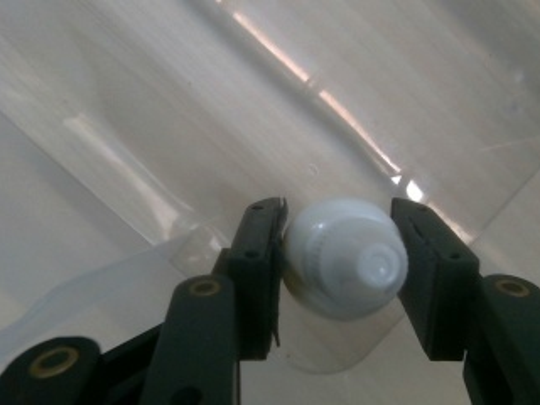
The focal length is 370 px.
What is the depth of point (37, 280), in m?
0.15
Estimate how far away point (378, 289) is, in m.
0.07
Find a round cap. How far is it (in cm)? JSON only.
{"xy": [346, 257], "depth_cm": 7.3}
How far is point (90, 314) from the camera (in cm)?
15.6
